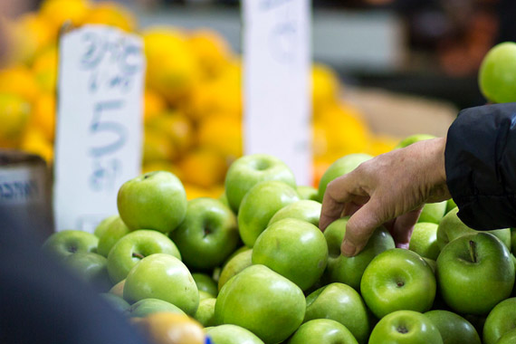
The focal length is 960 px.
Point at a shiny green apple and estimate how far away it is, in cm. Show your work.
Location: (152, 202)
Endpoints: (117, 204), (186, 200)
Apparent size = √((186 - 117)² + (204 - 200)²) = 69 px
Physical size ≈ 7.6 cm
Depth = focal length · physical size / apparent size = 960 · 7.6 / 69 = 105.7 cm
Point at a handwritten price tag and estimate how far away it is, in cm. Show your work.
Location: (97, 123)
Endpoints: (86, 230), (108, 27)
Apparent size = √((108 - 86)² + (230 - 27)²) = 204 px
Physical size ≈ 27.7 cm
Depth = focal length · physical size / apparent size = 960 · 27.7 / 204 = 130.4 cm
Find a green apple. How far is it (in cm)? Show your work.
Location: (162, 282)
Endpoints: (129, 273), (198, 292)
Apparent size = √((198 - 129)² + (292 - 273)²) = 72 px
Physical size ≈ 7.1 cm
Depth = focal length · physical size / apparent size = 960 · 7.1 / 72 = 94.7 cm
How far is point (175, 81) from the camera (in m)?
1.743
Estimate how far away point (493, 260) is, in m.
0.937
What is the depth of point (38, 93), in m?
1.638
